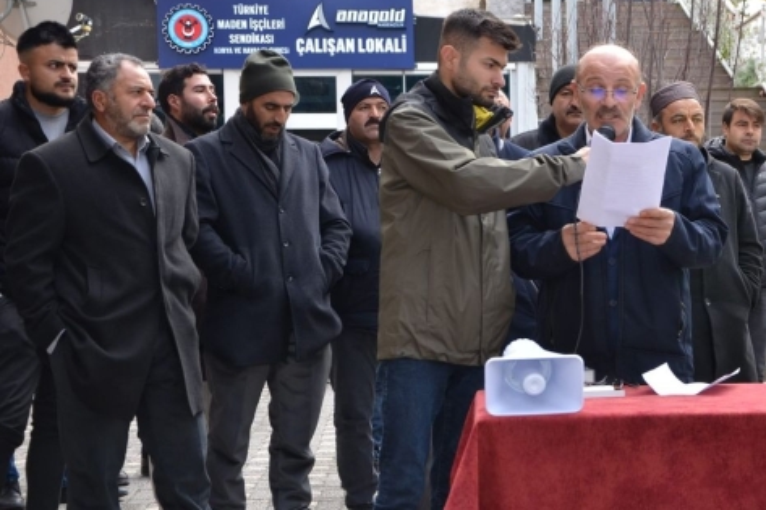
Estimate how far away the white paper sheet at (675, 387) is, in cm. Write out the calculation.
Edges: (643, 374), (738, 374)
Real size: about 31.1 cm
Size in pixels = 738 - 643 = 95 px
Focal length: about 1670 px
Depth = focal length * real size / size in pixels = 1670 * 31.1 / 95 = 546.7 cm
